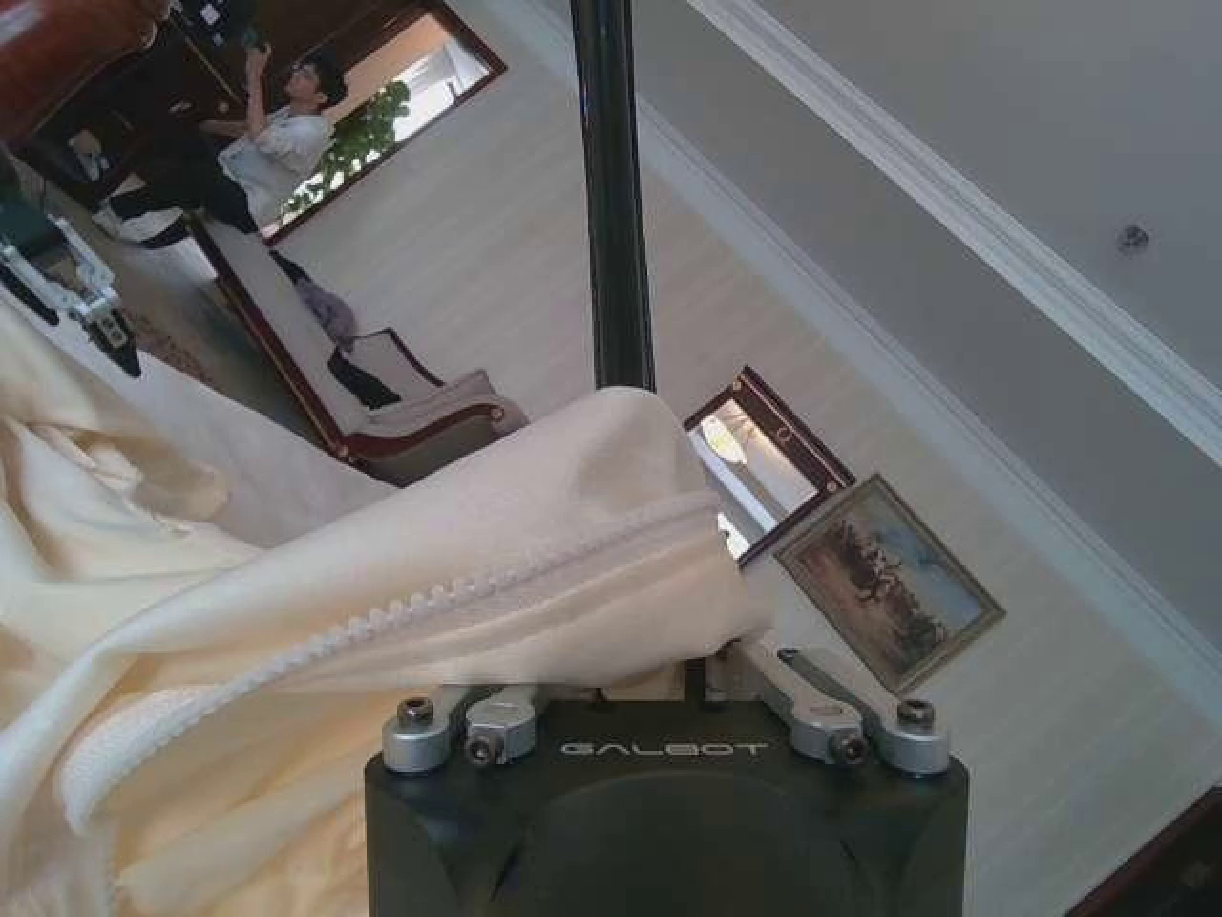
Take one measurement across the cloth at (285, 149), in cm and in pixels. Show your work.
Real size ≈ 49.2 cm
Opposite edges: (245, 190), (319, 115)
Size in pixels = √((319 − 245)² + (190 − 115)²) = 105 px
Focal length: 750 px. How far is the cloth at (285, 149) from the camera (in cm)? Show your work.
Depth = focal length × real size / size in pixels = 750 × 49.2 / 105 = 351.4 cm
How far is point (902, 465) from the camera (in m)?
3.455
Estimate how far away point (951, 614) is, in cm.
324.3
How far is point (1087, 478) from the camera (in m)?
2.995
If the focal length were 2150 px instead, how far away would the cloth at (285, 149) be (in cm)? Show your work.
Depth = focal length × real size / size in pixels = 2150 × 49.2 / 105 = 1007.4 cm
